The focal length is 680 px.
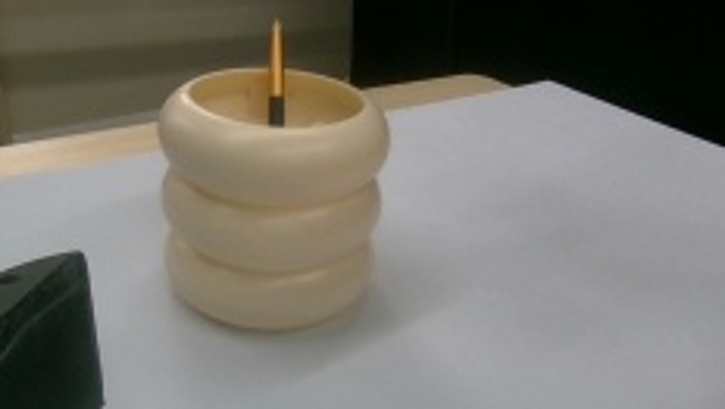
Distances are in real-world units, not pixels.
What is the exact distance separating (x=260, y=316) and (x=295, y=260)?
3.2 centimetres

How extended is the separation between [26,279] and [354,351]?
23.9cm

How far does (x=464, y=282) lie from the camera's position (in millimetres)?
365

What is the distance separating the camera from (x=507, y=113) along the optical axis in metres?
0.618

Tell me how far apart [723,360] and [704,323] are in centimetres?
3.1

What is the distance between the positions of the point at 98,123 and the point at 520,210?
4.509 ft

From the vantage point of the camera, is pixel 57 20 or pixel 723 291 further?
pixel 57 20

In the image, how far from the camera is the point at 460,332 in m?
0.325

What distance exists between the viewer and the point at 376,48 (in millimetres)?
1545

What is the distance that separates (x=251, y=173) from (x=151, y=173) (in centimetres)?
19.7

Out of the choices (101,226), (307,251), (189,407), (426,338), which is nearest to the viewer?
(189,407)

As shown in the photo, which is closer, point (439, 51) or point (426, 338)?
point (426, 338)

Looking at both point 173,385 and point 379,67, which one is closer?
point 173,385

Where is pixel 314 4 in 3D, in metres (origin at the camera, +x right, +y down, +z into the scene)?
(-0.132, -0.542, 1.862)

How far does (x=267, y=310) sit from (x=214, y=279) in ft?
0.089

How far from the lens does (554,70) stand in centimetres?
135.9

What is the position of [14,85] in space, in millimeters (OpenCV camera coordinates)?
(-740, -252, 1431)

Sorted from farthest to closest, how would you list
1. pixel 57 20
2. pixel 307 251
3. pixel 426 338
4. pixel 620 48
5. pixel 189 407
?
pixel 57 20 > pixel 620 48 > pixel 426 338 > pixel 307 251 > pixel 189 407

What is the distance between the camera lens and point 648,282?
38.5cm

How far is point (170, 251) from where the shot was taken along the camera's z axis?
0.313 meters

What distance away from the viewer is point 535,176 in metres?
0.501

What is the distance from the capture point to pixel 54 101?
4.923ft

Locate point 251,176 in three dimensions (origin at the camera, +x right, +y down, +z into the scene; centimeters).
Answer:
(-4.4, -1.1, 26.7)
